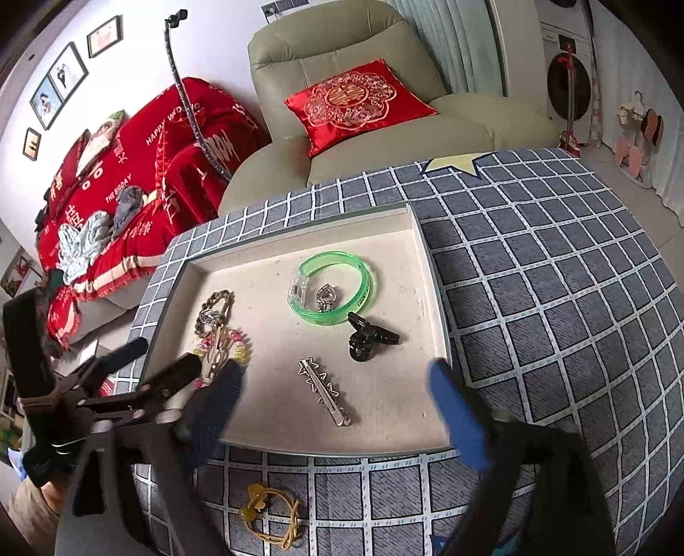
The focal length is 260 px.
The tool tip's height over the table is 6.6 centimeters.
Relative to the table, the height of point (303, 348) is 0.0 centimeters.
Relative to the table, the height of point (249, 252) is 1.8 centimeters.
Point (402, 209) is 2.8 centimeters above the table.
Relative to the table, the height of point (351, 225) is 2.1 centimeters.
